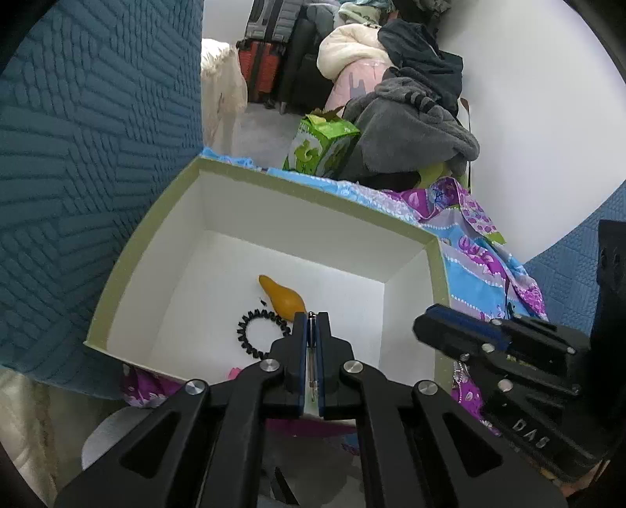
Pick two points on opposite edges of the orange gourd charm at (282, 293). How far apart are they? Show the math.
True size ≈ 2.4 cm
Edge pixels: (270, 303), (289, 288)
Size in the image = √((289 - 270)² + (303 - 288)²) = 24 px
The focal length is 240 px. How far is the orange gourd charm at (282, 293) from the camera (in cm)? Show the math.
Depth = focal length · true size / size in the image = 240 · 2.4 / 24 = 24.0 cm
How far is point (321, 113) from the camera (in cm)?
62.0
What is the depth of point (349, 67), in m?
0.736
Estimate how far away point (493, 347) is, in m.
0.090
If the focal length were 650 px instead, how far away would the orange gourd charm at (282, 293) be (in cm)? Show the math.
Depth = focal length · true size / size in the image = 650 · 2.4 / 24 = 65.0 cm
